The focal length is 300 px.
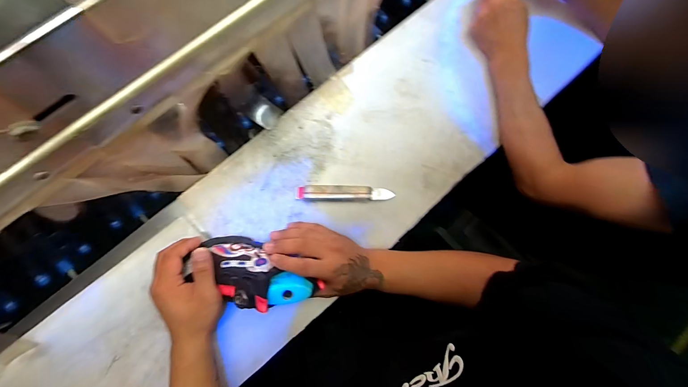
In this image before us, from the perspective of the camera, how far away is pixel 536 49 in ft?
2.17

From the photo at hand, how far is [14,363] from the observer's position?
0.44m

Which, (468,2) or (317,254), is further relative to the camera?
(468,2)

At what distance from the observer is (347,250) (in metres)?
0.44

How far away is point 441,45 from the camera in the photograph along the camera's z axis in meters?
0.56

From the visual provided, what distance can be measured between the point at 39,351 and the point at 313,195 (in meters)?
0.47

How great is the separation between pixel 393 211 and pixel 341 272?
0.16 metres

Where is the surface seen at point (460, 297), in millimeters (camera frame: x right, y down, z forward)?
(172, 153, 441)

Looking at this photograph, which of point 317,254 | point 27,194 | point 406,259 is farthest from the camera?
point 406,259

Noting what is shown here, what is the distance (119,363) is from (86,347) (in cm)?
5.5

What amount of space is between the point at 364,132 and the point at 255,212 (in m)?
0.24

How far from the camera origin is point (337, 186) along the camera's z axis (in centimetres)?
50.8

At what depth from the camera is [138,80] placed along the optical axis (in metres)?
0.27

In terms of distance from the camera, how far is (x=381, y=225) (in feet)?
1.70

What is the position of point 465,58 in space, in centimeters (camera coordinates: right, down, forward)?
(23.1, -25.5, 56.6)

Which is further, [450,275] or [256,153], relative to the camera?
[256,153]

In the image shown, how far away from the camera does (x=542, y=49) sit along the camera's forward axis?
0.65 m

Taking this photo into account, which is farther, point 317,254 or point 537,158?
point 537,158

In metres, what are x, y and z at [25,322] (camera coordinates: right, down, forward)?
(-0.478, 0.194, 0.447)

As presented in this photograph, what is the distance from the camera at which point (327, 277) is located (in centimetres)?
40.6

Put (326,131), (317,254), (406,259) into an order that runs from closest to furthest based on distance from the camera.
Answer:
(317,254) → (406,259) → (326,131)

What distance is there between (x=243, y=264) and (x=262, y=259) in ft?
0.08

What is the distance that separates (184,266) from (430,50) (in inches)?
21.84
